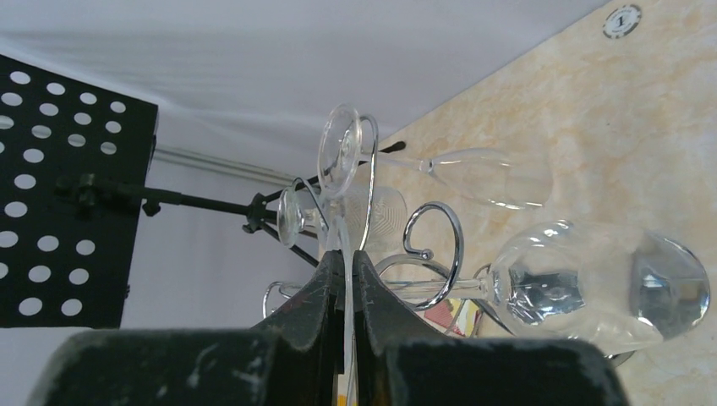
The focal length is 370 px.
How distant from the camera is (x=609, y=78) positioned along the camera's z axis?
447mm

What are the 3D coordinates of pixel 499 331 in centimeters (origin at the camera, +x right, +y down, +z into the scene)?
(19.7, 17.6, 50.9)

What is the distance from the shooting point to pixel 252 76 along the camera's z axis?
632 millimetres

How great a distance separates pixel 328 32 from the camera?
53.3 centimetres

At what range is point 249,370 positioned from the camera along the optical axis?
31 mm

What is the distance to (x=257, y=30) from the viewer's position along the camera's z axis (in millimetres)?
532

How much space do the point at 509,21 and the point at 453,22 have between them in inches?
3.02

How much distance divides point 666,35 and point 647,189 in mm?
177

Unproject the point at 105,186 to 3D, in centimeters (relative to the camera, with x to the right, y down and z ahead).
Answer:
(-37.4, -2.8, 53.4)

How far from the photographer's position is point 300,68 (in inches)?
24.09

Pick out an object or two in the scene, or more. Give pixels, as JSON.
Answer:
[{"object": "wine glass", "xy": [592, 292]}]

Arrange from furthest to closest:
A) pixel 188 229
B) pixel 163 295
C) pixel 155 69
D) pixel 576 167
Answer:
pixel 188 229
pixel 163 295
pixel 155 69
pixel 576 167

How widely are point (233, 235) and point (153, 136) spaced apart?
0.342 m

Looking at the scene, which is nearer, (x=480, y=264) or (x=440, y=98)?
(x=480, y=264)

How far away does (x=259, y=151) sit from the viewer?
35.55 inches

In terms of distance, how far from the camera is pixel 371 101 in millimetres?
695

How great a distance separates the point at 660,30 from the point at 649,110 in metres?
0.094

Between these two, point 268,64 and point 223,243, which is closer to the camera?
point 268,64
